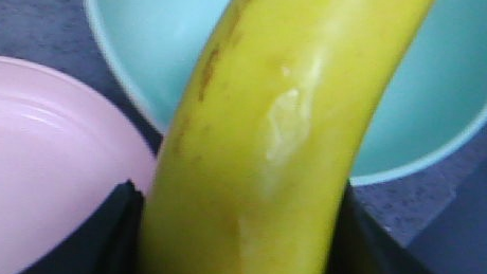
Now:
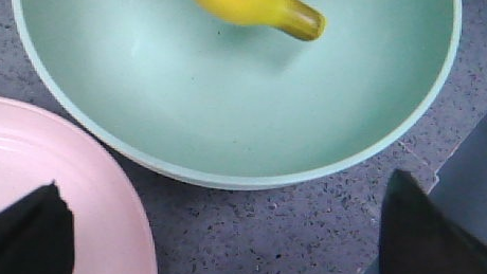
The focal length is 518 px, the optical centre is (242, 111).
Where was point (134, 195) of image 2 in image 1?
hidden
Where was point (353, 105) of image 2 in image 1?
[392, 122]
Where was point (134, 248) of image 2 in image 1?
hidden
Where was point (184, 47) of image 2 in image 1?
hidden
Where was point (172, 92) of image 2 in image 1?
hidden
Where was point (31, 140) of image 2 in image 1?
[60, 112]
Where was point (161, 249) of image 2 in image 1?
hidden
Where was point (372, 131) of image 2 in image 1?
[415, 152]
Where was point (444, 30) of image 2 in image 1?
out of view
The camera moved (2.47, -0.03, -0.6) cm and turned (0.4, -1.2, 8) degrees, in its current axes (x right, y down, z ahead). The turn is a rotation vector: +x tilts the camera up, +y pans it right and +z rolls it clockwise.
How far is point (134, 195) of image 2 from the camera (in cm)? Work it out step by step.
In image 1: hidden, so can't triangulate
Depth by eye ≈ 25.6 cm
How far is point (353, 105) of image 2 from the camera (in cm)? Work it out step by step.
In image 1: (392, 122)
Lens distortion: small
Without the rotation = (392, 122) rotated by (-0.4, 1.2, -8) degrees = (404, 104)
Disparity in x = 404 - 353 = 51 px
Pixels from centre = 404 - 242 = 162 px
Depth = (focal length · move right - pixels from centre · move ahead) / disparity = (518 · 2.47 - 162 · (-0.6)) / 51 = (1279.46 - (-97.2)) / 51 = 1376.66 / 51 = 27.0 cm
